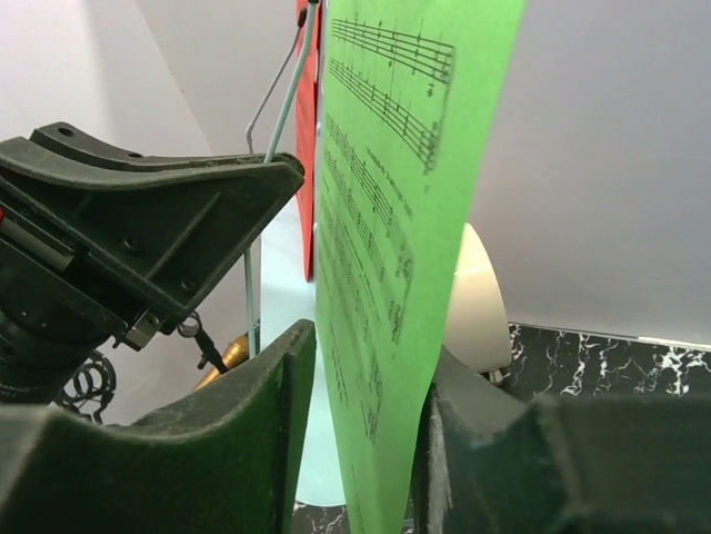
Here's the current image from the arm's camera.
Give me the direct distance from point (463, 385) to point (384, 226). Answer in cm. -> About 5.1 centimetres.
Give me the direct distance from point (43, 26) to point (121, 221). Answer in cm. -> About 79.0 centimetres.
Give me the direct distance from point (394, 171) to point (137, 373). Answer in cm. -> About 97.2 centimetres.
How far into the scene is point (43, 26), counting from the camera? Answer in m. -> About 0.791 metres.
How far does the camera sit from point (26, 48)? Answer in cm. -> About 77.5 centimetres.
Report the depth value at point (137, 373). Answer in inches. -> About 37.7 inches.
